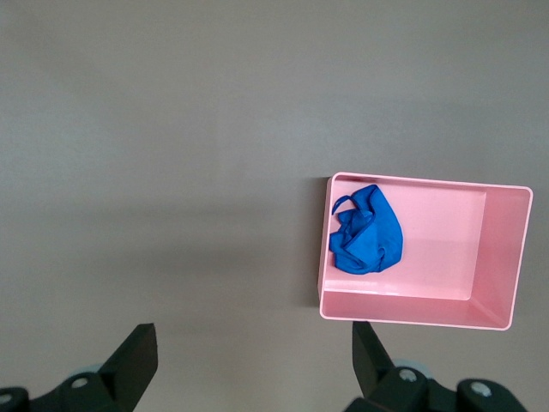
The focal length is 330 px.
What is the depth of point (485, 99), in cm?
59.7
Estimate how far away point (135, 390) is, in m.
0.128
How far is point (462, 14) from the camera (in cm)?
57.8
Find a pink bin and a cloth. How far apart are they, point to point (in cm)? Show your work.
Pink bin: at (455, 278), depth ~ 63.9 cm
Cloth: at (366, 244), depth ~ 58.5 cm
Gap in the image plane ~ 20.1 cm
Depth gap = 63.9 - 58.5 = 5.4 cm
Distance = sqrt(gap in the image plane**2 + depth gap**2) = sqrt(20.1**2 + 5.4**2) = 20.8 cm
